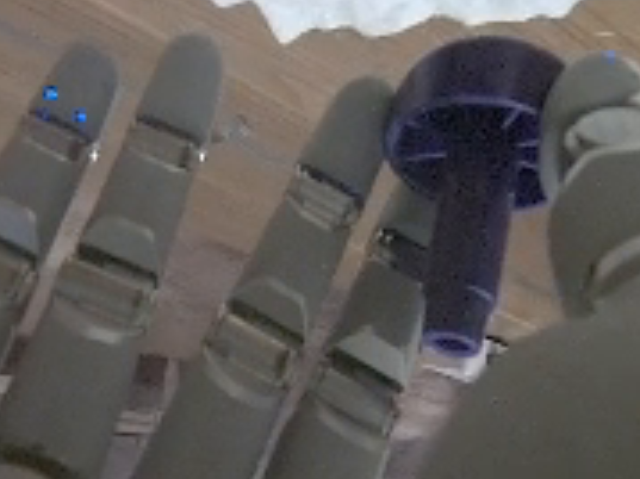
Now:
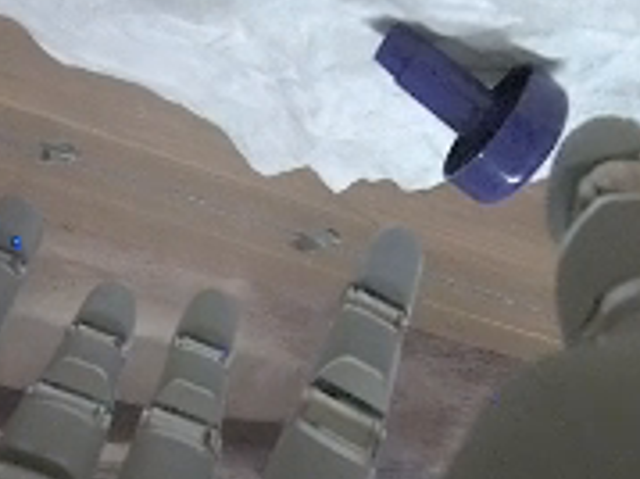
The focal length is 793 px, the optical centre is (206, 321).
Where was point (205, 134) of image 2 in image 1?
out of view
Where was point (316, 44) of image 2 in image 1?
out of view
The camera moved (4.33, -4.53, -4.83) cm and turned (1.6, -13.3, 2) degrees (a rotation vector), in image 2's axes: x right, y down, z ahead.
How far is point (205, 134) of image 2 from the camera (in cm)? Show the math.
In image 1: out of view, so can't triangulate
Depth ≈ 35.1 cm
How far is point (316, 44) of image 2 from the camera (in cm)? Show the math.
In image 1: out of view, so can't triangulate
Depth ≈ 22.8 cm
